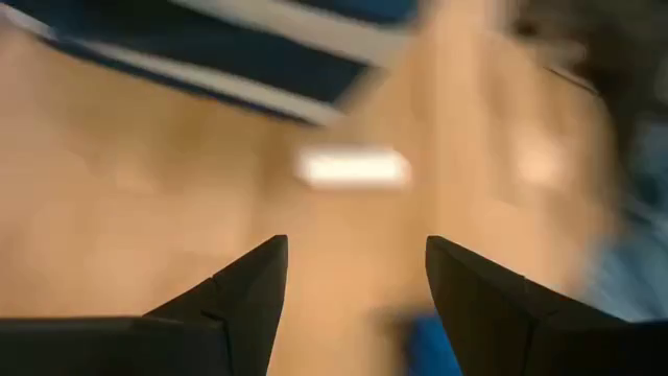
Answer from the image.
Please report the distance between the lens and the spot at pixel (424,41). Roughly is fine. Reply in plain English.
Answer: It's about 33cm away.
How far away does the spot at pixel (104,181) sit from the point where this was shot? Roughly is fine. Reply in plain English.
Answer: It's roughly 21cm from the lens.
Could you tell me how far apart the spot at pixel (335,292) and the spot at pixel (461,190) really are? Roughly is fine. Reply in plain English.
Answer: Straight line: 14cm.
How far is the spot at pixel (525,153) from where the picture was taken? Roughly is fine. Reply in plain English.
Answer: Close to 32cm.
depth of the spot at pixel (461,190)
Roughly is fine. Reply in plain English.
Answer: It's about 28cm away.
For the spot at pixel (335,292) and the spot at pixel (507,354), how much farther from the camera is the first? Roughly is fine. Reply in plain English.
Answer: About 16cm further away.
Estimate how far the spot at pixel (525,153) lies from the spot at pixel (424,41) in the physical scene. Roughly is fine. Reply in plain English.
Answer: About 15cm, straight-line.
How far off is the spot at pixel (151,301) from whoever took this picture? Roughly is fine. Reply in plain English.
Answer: I'd estimate 20cm.
